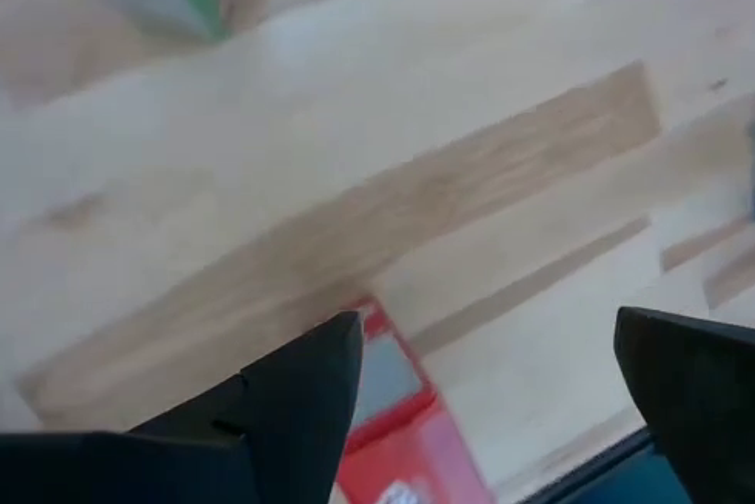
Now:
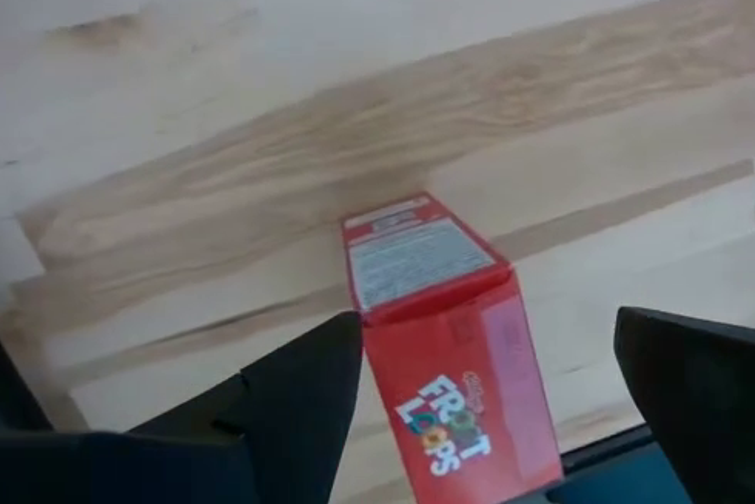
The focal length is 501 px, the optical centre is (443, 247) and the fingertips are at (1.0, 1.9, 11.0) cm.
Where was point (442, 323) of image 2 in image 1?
[391, 444]
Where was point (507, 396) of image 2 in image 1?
[449, 488]
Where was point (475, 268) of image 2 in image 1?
[406, 397]
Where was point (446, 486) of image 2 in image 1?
out of view
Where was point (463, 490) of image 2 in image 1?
out of view
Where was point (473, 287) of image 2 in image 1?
[402, 411]
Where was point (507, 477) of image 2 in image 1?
out of view
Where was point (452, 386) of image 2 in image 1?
[405, 487]
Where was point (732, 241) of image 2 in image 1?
[643, 285]
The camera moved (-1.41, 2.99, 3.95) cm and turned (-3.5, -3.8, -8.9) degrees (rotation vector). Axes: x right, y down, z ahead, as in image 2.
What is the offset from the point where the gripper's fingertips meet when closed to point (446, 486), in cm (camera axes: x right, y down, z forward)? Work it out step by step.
Same point in image 1: out of view, so can't triangulate
Depth by eye ≈ 14.2 cm
Right of the camera = (x - centre x) × depth / focal length = (446 - 443) × 14.2 / 501 = 0.1 cm
Down from the camera = (y - centre y) × depth / focal length = (486 - 247) × 14.2 / 501 = 6.8 cm
Offset = (right, down, depth) - fingertips = (0.1, 6.8, 14.2) - (1.0, 1.9, 11.0) = (-0.9, 4.9, 3.2) cm
Between the fingers? no
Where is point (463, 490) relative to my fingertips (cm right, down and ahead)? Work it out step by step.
Same point in image 1: out of view, so can't triangulate
Depth by eye ≈ 14.4 cm
Right of the camera = (x - centre x) × depth / focal length = (463 - 443) × 14.4 / 501 = 0.6 cm
Down from the camera = (y - centre y) × depth / focal length = (490 - 247) × 14.4 / 501 = 7.0 cm
Offset = (right, down, depth) - fingertips = (0.6, 7.0, 14.4) - (1.0, 1.9, 11.0) = (-0.4, 5.1, 3.4) cm
Between the fingers? no
